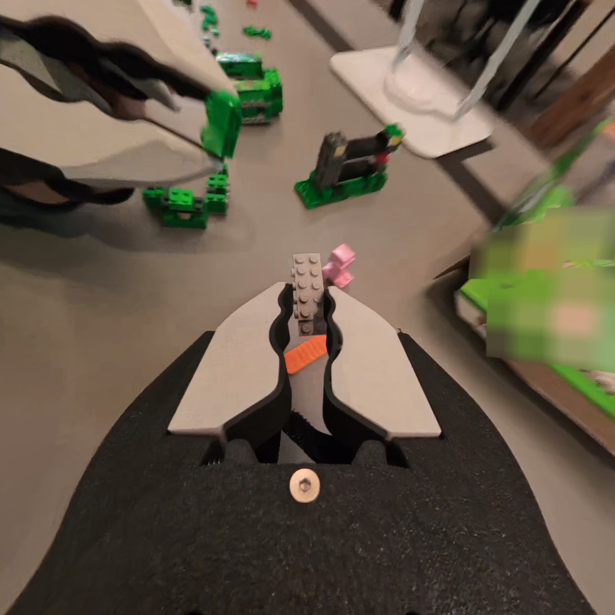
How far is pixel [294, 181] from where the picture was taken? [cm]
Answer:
approx. 27.1 centimeters
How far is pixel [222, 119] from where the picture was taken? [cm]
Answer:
approx. 8.5 centimeters
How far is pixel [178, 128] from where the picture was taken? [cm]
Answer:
approx. 26.5 centimeters
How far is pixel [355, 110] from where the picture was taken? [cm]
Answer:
approx. 34.4 centimeters
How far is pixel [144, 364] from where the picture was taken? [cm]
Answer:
approx. 17.6 centimeters
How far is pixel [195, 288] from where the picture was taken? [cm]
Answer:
approx. 20.5 centimeters
